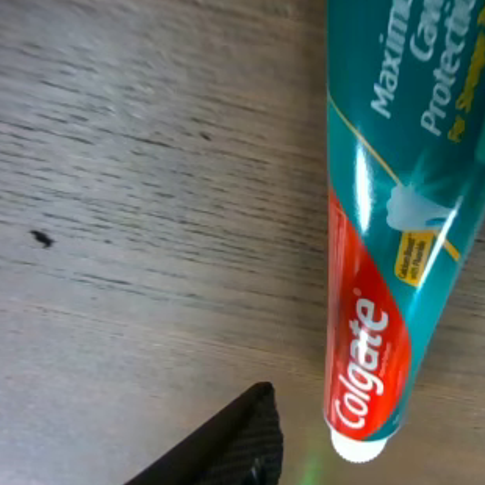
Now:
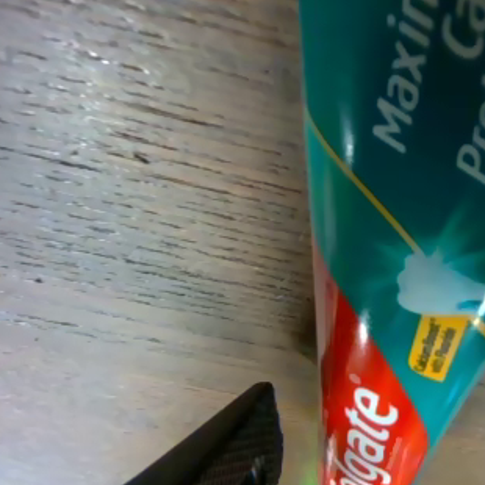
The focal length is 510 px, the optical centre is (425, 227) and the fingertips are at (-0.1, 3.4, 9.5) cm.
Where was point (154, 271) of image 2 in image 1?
[200, 230]
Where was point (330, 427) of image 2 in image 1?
[338, 344]
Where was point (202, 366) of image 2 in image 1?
[228, 321]
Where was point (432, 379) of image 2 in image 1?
[411, 285]
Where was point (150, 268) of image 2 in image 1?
[198, 227]
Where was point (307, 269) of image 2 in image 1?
[320, 221]
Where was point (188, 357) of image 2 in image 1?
[217, 311]
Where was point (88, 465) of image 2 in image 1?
[111, 438]
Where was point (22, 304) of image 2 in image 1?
[89, 264]
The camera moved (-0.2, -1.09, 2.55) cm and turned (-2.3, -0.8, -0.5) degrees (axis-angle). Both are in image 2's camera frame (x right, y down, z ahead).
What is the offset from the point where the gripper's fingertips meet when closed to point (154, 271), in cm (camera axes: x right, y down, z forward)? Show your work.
Match in image 1: (200, 230)
Lens distortion: small
Without the rotation = (200, 230) rotated by (2.3, 0.8, 0.5) degrees = (208, 208)
Parallax in y = 208 - 271 = -63 px
Pixels from centre = 208 - 227 = -19 px
Depth = (focal length · move down - pixels from centre · move ahead) / parallax = (510 · (-1.09) - (-19) · 2.55) / (-63) = (-555.9 - (-48.45)) / (-63) = -507.45 / (-63) = 8.1 cm
Right of the camera = (x - centre x) · depth / focal length = (154 - 425) · 8.1 / 510 = -4.3 cm
Down from the camera = (y - centre y) · depth / focal length = (271 - 227) · 8.1 / 510 = 0.7 cm
From the fingertips = (right, down, depth) - fingertips = (-4.3, 0.7, 8.1) - (-0.1, 3.4, 9.5) = (-4.2, -2.7, -1.4) cm
Is that point where the fingertips would close? no
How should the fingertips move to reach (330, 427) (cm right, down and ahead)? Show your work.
Match in image 1: (338, 344)
Lens distortion: small
Without the rotation = (338, 344) rotated by (2.3, 0.8, 0.5) degrees = (345, 322)
Parallax in y = 322 - 427 = -105 px
Pixels from centre = 322 - 227 = 95 px
Depth = (focal length · move down - pixels from centre · move ahead) / parallax = (510 · (-1.09) - 95 · 2.55) / (-105) = (-555.9 - 242.25) / (-105) = -798.15 / (-105) = 7.6 cm
Right of the camera = (x - centre x) · depth / focal length = (330 - 425) · 7.6 / 510 = -1.4 cm
Down from the camera = (y - centre y) · depth / focal length = (427 - 227) · 7.6 / 510 = 3.0 cm
From the fingertips = (right, down, depth) - fingertips = (-1.4, 3.0, 7.6) - (-0.1, 3.4, 9.5) = (-1.3, -0.4, -1.9) cm
Is that point where the fingertips would close? maybe
